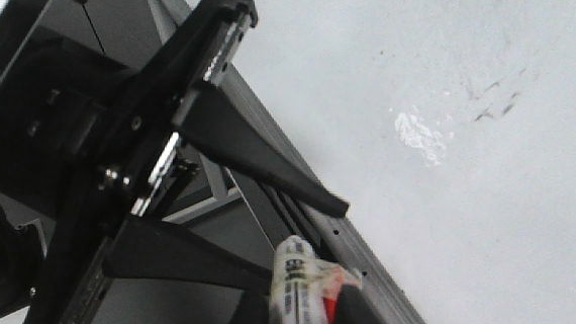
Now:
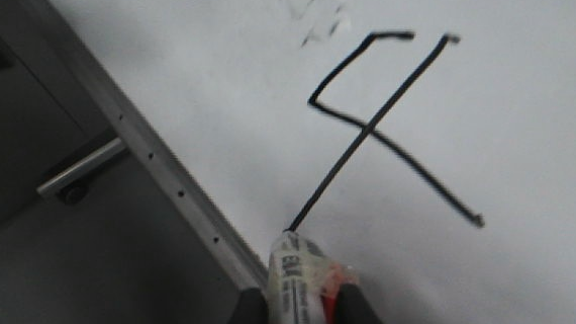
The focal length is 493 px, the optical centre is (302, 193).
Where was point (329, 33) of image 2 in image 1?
[503, 112]
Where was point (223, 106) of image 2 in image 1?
[392, 162]
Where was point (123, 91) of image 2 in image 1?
[296, 145]
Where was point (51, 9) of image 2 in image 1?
[241, 79]
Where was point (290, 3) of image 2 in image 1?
[469, 87]
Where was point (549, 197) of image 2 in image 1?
out of view
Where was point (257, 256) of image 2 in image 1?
[406, 288]
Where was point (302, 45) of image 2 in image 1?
[477, 119]
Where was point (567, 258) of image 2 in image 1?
out of view
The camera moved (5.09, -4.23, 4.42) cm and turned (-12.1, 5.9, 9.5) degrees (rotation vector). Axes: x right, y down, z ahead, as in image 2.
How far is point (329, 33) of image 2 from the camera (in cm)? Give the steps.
Same point in image 1: (503, 112)
Lens distortion: small
Without the rotation = (503, 112) rotated by (12.1, -5.9, -9.5) degrees = (432, -25)
Parallax in x = 432 − 329 = 103 px
Pixels from centre = 432 − 302 = 130 px
Depth = (focal length × move right − pixels from centre × move ahead) ÷ parallax = (493 × 5.09 − 130 × 4.42) ÷ 103 = (2509.37 − 574.6) ÷ 103 = 1934.77 ÷ 103 = 18.8 cm
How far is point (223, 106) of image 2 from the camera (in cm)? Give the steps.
Same point in image 1: (392, 162)
Lens distortion: small
Without the rotation = (392, 162) rotated by (12.1, -5.9, -9.5) degrees = (328, 45)
Parallax in x = 328 − 223 = 105 px
Pixels from centre = 328 − 302 = 26 px
Depth = (focal length × move right − pixels from centre × move ahead) ÷ parallax = (493 × 5.09 − 26 × 4.42) ÷ 105 = (2509.37 − 114.92) ÷ 105 = 2394.45 ÷ 105 = 22.8 cm
